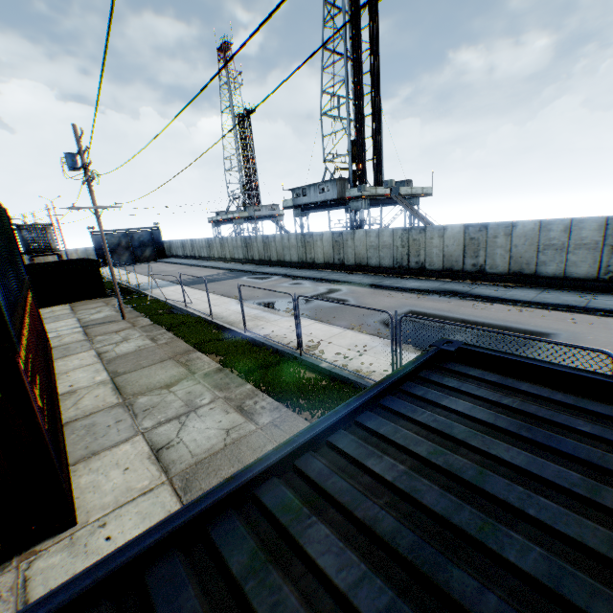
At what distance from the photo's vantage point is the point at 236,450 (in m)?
6.29

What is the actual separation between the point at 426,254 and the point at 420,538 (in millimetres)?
20845

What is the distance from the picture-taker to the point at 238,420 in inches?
285

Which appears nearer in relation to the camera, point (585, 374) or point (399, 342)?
point (585, 374)

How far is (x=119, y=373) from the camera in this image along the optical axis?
10.5 meters

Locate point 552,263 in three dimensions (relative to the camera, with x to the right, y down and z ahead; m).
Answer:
(12.40, -2.15, 15.47)

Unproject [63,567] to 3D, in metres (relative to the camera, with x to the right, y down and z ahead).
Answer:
(-3.43, 3.68, 4.32)

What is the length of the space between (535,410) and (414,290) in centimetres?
1686

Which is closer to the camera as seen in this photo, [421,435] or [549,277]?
[421,435]

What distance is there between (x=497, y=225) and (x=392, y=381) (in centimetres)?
1802

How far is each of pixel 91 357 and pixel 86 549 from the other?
9.29 metres

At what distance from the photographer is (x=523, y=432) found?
2.03 m

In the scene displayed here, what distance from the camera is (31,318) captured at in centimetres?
884

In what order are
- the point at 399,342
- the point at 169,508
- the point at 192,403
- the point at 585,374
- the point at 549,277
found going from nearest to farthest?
the point at 585,374
the point at 169,508
the point at 399,342
the point at 192,403
the point at 549,277

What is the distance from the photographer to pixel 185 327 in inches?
583

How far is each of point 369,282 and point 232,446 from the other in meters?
16.6

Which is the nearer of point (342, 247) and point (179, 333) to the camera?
point (179, 333)

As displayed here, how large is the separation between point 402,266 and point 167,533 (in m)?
22.2

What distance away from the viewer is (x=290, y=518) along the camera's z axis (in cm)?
159

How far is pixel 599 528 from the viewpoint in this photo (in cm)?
141

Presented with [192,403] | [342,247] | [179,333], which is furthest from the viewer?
[342,247]

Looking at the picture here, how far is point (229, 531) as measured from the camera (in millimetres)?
1554

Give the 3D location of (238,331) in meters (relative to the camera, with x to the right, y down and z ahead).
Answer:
(-3.03, 1.12, 13.55)
